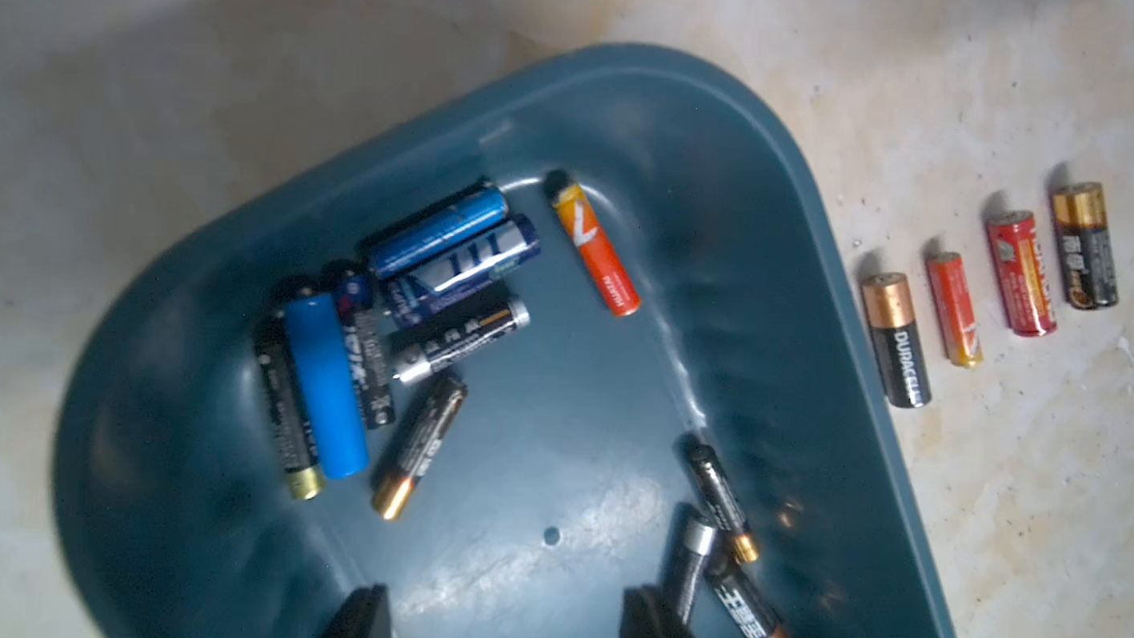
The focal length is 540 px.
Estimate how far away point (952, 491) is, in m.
0.228
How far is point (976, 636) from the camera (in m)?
0.241
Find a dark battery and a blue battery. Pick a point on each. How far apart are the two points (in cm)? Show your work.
Dark battery: pixel (887, 294), depth ≈ 20.1 cm
Blue battery: pixel (477, 211), depth ≈ 14.7 cm
Offset across the image ≈ 15.1 cm
Depth offset = 20.1 − 14.7 = 5.4 cm
Distance = √(offset across the image² + depth offset²) = √(15.1² + 5.4²) = 16.0 cm
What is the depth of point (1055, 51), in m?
0.219
